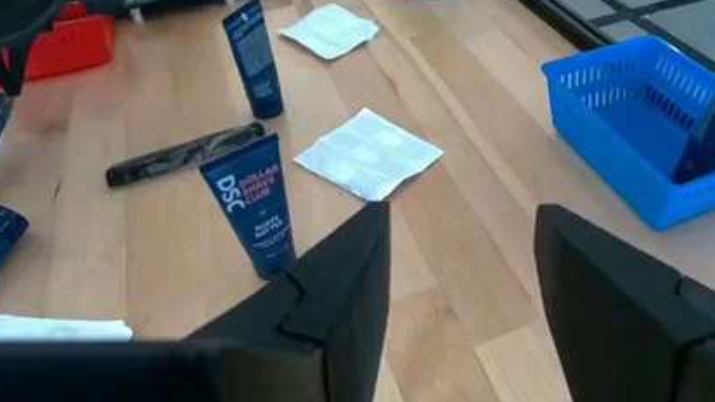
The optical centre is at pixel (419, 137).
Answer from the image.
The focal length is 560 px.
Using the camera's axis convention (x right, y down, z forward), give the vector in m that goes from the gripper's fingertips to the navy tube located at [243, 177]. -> -0.108, 0.007, 0.208
